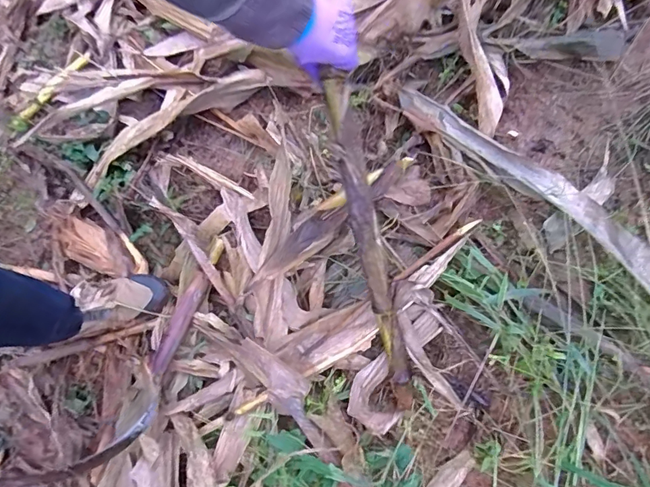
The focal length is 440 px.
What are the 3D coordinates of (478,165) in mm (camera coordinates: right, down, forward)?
(273, -139, 752)

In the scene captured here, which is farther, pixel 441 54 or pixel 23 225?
pixel 23 225

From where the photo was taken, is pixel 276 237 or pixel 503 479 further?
pixel 276 237

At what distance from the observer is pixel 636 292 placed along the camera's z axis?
60.5 cm

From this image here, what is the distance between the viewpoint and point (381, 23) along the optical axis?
2.778 feet

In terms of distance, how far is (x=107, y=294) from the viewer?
34.46 inches

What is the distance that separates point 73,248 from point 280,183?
48.0cm

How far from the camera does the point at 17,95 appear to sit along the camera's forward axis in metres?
1.21

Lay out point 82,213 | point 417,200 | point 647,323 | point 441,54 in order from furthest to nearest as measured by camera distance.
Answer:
point 82,213
point 441,54
point 417,200
point 647,323

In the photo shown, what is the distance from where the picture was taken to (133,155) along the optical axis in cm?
99.0

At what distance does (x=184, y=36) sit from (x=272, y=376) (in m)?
0.82

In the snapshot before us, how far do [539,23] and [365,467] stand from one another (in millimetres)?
864

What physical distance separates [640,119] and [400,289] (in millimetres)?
567

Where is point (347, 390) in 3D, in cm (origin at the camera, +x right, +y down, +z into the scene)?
(3.7, 22.9, 68.0)

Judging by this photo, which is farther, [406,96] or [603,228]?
[406,96]

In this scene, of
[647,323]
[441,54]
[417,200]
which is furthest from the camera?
[441,54]

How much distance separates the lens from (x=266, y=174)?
2.901 ft

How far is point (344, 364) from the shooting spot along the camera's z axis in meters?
0.69

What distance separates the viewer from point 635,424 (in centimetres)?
57.5

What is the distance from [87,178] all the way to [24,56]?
530mm

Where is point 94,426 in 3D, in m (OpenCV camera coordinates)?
(-0.418, 0.336, 0.853)

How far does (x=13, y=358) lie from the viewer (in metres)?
0.87

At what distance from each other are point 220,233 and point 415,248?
1.239 ft
